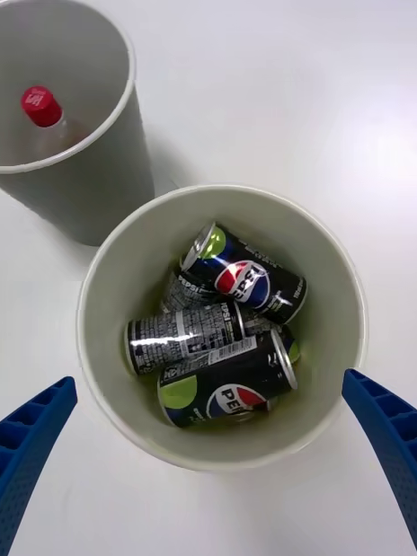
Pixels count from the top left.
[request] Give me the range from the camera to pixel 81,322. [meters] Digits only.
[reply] 0.256
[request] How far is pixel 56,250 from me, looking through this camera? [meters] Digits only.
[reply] 0.520
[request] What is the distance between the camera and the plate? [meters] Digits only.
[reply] can't see any plate
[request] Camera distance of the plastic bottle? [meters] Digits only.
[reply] 0.369
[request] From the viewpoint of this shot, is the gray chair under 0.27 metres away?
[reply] not in frame
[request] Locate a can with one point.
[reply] 224,384
